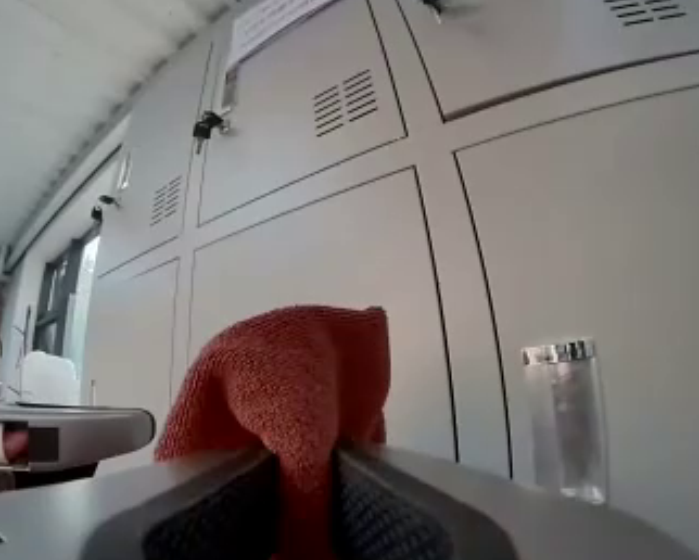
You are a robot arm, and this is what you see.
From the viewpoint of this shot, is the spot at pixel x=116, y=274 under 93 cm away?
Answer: yes
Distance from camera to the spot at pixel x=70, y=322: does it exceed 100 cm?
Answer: yes
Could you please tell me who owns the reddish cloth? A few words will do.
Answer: Can't tell from the photo.
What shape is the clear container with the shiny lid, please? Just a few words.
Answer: Tall and cylindrical.
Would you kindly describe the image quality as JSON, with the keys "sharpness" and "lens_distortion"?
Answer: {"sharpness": "somewhat soft", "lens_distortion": "noticeable wide-angle curvature"}
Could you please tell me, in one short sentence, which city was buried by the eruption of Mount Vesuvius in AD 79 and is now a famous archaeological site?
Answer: Pompeii was buried by the eruption of Mount Vesuvius in AD 79.
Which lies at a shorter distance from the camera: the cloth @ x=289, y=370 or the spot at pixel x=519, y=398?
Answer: the cloth @ x=289, y=370
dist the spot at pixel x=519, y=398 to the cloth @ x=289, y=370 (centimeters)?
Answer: 15.0 cm
